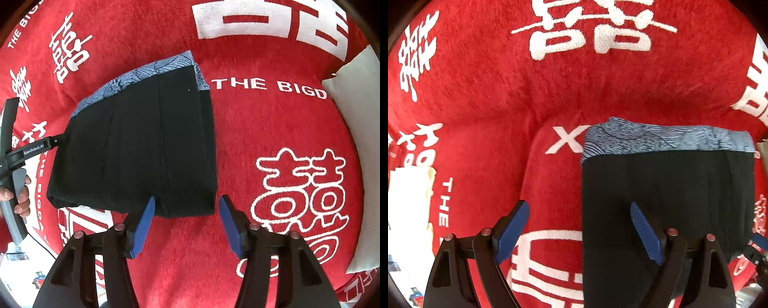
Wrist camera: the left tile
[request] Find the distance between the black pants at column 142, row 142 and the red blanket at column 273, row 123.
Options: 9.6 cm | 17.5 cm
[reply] 17.5 cm
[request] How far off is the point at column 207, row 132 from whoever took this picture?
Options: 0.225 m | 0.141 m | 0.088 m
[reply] 0.141 m
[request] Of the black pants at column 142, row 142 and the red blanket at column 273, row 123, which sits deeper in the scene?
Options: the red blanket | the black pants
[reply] the red blanket
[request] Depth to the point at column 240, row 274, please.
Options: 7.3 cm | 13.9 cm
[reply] 13.9 cm
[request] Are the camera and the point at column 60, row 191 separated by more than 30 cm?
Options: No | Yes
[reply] No
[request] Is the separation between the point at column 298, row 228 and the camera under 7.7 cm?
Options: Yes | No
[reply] No
